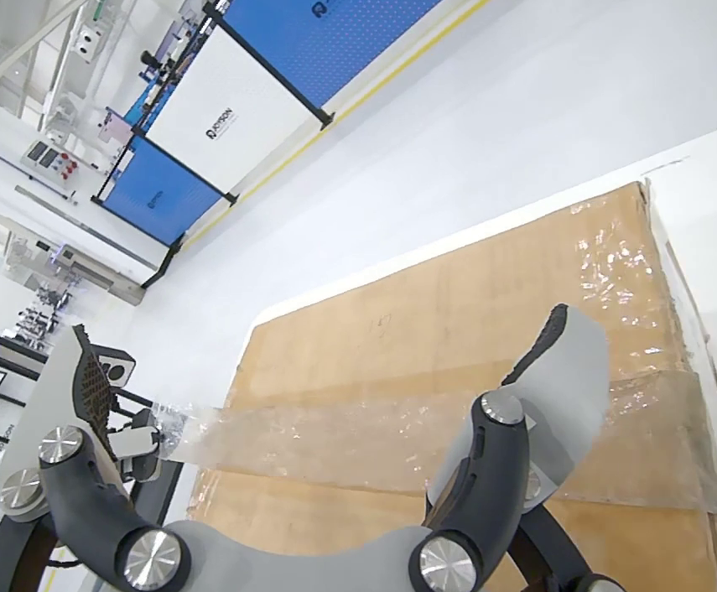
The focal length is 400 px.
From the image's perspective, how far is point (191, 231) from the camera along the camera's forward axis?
4753 millimetres

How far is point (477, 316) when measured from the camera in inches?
8.69

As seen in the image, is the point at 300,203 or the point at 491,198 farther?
the point at 300,203

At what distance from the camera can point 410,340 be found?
24.6 centimetres

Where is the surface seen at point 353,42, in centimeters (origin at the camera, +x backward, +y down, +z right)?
(-265.7, -170.0, -5.0)

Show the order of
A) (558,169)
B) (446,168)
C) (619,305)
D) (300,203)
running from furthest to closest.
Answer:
(300,203), (446,168), (558,169), (619,305)

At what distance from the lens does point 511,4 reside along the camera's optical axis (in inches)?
81.12

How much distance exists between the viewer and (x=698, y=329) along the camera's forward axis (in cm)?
28.7

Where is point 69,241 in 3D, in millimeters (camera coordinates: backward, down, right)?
(-4276, -607, -3349)

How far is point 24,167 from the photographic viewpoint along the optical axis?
3.849 meters

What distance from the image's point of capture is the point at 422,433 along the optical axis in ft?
0.685

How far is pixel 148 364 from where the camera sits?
131.12 inches

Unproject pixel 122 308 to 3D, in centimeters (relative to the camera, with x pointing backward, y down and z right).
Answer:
(-489.0, 18.8, -306.3)

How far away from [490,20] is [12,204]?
185.25 inches

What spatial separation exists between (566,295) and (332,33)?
3006 mm

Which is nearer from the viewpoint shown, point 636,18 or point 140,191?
point 636,18

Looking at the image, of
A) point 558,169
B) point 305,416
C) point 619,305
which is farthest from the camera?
point 558,169

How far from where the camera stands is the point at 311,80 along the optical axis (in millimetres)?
2895

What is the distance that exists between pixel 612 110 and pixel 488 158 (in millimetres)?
434

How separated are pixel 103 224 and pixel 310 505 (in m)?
5.159

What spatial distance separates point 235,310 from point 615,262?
8.507 feet

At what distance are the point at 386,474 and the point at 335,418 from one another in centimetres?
5.3

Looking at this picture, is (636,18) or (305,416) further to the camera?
(636,18)
